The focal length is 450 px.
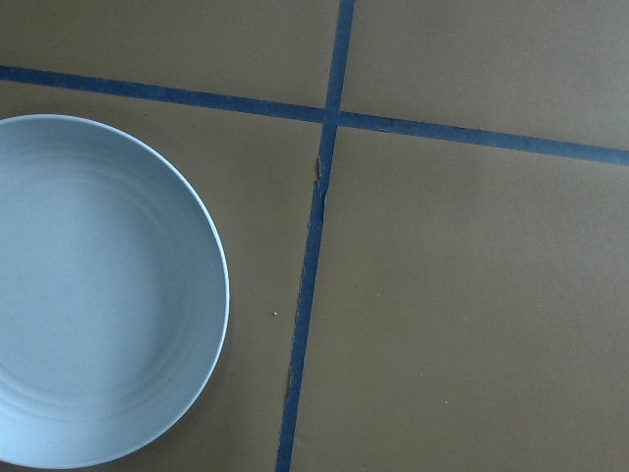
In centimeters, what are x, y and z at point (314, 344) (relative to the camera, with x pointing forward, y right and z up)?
(32.5, -0.1, -7.9)

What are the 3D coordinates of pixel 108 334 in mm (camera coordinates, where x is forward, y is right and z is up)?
(317, -145, -70)

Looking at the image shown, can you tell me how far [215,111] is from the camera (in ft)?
1.035

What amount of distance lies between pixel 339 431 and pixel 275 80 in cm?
25.3

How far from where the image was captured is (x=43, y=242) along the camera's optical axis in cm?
31.2

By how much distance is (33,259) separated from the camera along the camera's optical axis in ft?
1.025

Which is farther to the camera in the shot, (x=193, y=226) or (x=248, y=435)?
(x=248, y=435)

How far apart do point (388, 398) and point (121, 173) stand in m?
0.244

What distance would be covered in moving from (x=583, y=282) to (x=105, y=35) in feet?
1.241

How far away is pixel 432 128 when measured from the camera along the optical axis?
0.319 meters

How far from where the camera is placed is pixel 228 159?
1.040 feet

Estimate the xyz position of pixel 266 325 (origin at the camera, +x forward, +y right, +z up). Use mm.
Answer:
(324, -35, -65)

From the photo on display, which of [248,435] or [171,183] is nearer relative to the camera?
[171,183]

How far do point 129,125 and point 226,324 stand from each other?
155 millimetres

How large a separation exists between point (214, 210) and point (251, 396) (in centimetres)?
13.5

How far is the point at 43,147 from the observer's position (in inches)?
11.73

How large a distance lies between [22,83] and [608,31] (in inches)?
16.17

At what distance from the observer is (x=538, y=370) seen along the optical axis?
0.329 m

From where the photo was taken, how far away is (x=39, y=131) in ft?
0.955

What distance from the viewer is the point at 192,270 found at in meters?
0.311
